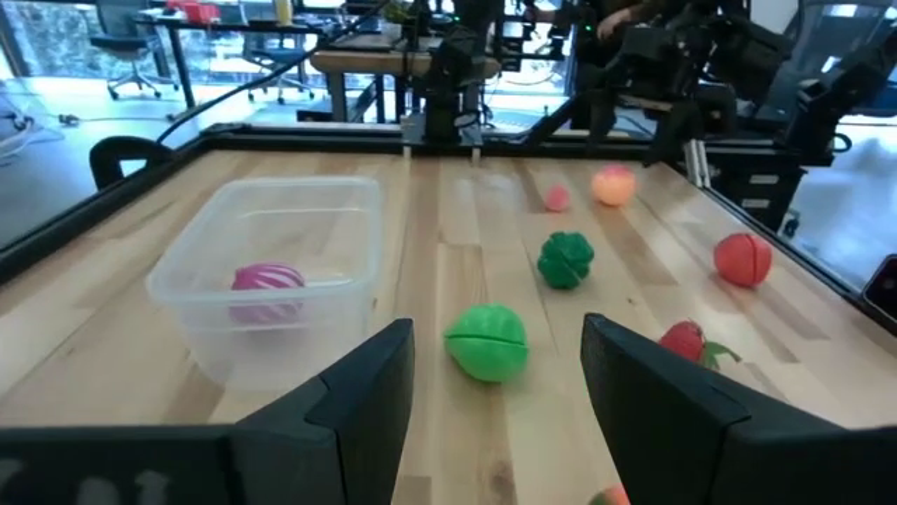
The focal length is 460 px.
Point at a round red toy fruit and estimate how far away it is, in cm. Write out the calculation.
Pixel: (743, 253)
Opposite edges: (742, 233), (742, 286)
Size in the image = 286 - 233 = 53 px
Real size ≈ 4.9 cm
Distance from the camera = focal length × real size / size in the image = 460 × 4.9 / 53 = 42.5 cm
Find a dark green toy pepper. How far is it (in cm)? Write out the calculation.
Pixel: (568, 254)
Opposite edges: (557, 287), (573, 233)
Size in the image = √((573 - 557)² + (287 - 233)²) = 56 px
Real size ≈ 4.8 cm
Distance from the camera = focal length × real size / size in the image = 460 × 4.8 / 56 = 39.4 cm
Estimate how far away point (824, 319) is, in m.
0.378
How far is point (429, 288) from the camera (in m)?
0.399
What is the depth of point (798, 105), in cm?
71.7
